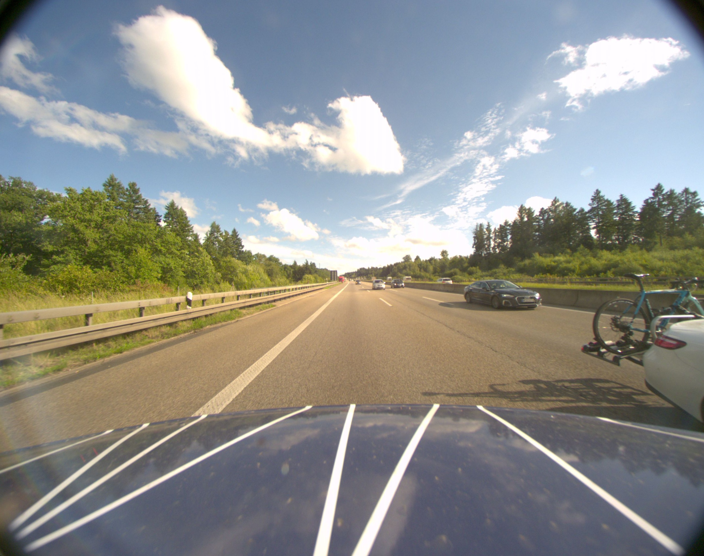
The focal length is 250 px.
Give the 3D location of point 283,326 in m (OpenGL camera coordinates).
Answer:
(-2.62, -1.72, -9.33)

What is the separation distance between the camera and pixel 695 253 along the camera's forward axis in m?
54.8

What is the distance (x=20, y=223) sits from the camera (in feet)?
117

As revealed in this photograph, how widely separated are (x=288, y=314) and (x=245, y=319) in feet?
6.99

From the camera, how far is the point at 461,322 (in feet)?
29.9

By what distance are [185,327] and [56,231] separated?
5099cm

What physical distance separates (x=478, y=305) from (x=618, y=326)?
10804 mm

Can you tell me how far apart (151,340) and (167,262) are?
140ft

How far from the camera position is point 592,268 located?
61368 mm

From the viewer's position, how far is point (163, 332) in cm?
726

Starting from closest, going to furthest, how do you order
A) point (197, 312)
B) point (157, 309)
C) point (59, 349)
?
point (59, 349), point (157, 309), point (197, 312)

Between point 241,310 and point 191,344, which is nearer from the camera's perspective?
point 191,344

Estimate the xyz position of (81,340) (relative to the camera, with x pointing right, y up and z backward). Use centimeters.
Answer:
(-542, -119, -493)

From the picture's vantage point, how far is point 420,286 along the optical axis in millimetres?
38674

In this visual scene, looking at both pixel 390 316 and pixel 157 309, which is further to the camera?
pixel 390 316

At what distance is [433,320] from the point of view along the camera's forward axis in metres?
9.62

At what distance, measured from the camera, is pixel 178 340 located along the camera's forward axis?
7.34 metres

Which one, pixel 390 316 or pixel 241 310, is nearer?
pixel 390 316

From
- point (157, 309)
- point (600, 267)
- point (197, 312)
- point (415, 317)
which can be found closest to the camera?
point (157, 309)

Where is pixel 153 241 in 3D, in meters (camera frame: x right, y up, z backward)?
(-36.88, 7.27, -45.63)

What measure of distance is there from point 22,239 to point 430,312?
70476 mm

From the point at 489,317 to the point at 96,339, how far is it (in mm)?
12030

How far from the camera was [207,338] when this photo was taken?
7.68 meters
